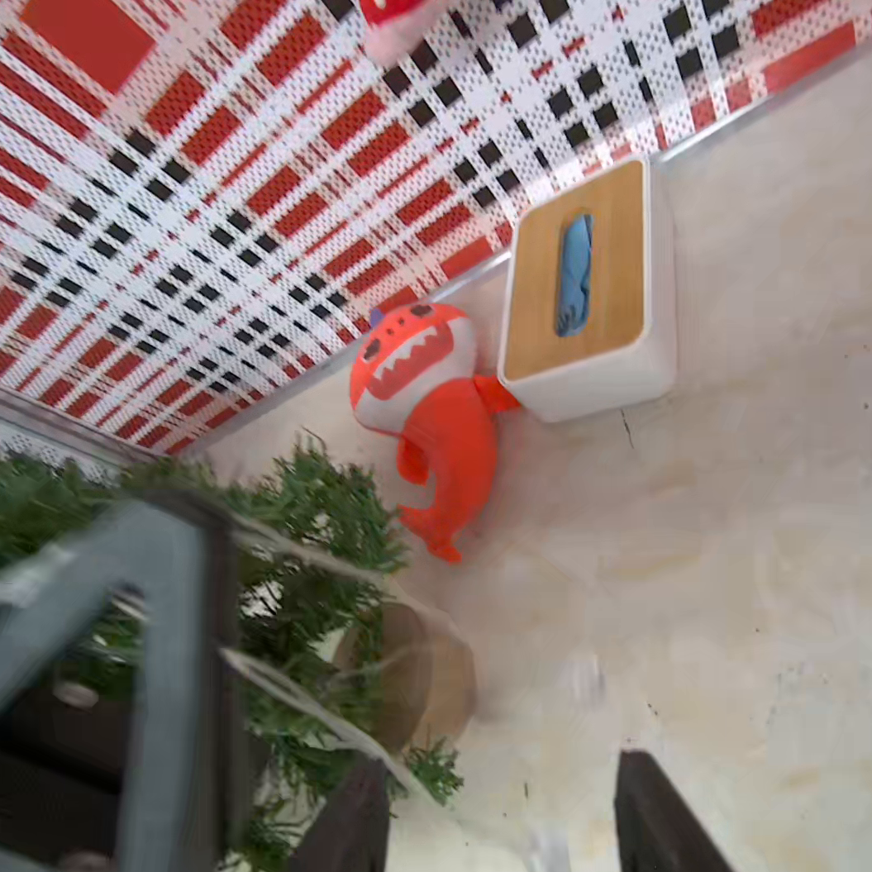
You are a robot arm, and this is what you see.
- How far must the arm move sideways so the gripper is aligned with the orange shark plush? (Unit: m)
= left: 0.065
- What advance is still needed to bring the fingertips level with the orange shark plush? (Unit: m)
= 0.376
